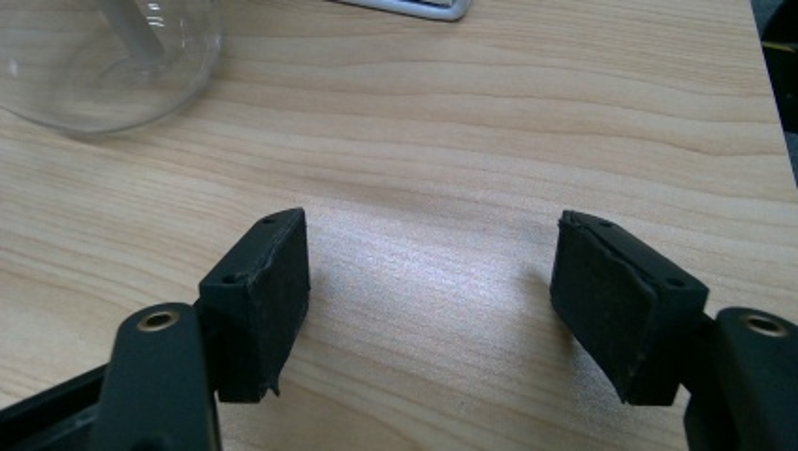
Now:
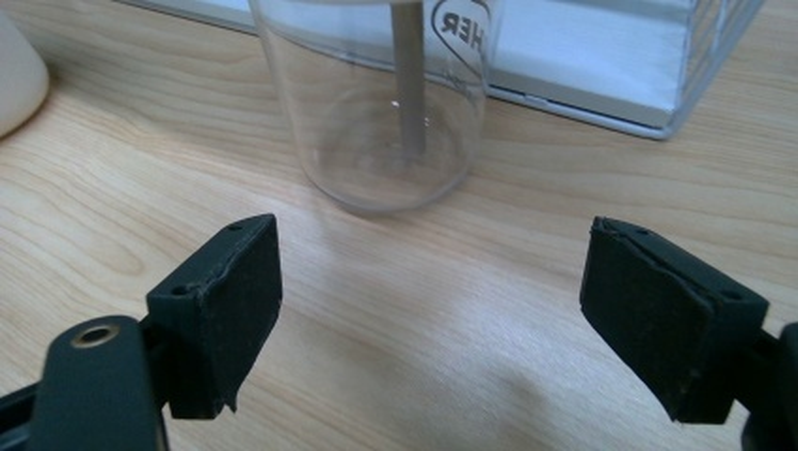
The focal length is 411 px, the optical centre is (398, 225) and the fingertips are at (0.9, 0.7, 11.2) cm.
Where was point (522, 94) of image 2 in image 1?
out of view
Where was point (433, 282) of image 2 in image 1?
[163, 207]
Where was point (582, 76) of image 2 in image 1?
out of view
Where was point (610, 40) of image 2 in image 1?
out of view
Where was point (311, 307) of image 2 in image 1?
[3, 253]
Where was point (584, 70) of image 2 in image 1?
out of view
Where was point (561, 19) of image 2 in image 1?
out of view
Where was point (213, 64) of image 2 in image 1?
out of view
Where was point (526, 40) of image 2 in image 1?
out of view
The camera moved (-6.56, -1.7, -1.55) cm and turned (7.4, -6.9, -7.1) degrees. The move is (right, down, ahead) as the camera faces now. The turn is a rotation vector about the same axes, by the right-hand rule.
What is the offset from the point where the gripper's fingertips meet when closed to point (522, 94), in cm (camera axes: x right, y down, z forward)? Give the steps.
In image 1: out of view, so can't triangulate
Depth by eye ≈ 19.1 cm
Right of the camera = (x − centre x) × depth ÷ focal length = (522 − 398) × 19.1 ÷ 411 = 5.8 cm
Down from the camera = (y − centre y) × depth ÷ focal length = (94 − 225) × 19.1 ÷ 411 = -6.1 cm
Offset = (right, down, depth) − fingertips = (5.8, -6.1, 19.1) − (0.9, 0.7, 11.2) = (4.9, -6.8, 7.9) cm
Between the fingers? no
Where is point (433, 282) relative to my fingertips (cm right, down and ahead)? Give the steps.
In image 1: (163, 207)
Lens distortion: small
With the camera's turn undone = (163, 207) rotated by (-7.4, 6.9, 7.1) degrees = (225, 235)
Parallax in x = 225 − 433 = -208 px
Pixels from centre = 225 − 398 = -173 px
Depth = (focal length × move right − pixels from centre × move ahead) ÷ parallax = (411 × (-6.56) − (-173) × (-1.55)) ÷ (-208) = (-2696.16 − 268.15) ÷ (-208) = -2964.31 ÷ (-208) = 14.3 cm
Right of the camera = (x − centre x) × depth ÷ focal length = (433 − 398) × 14.3 ÷ 411 = 1.2 cm
Down from the camera = (y − centre y) × depth ÷ focal length = (282 − 225) × 14.3 ÷ 411 = 2.0 cm
Offset = (right, down, depth) − fingertips = (1.2, 2.0, 14.3) − (0.9, 0.7, 11.2) = (0.3, 1.3, 3.1) cm
Between the fingers? no
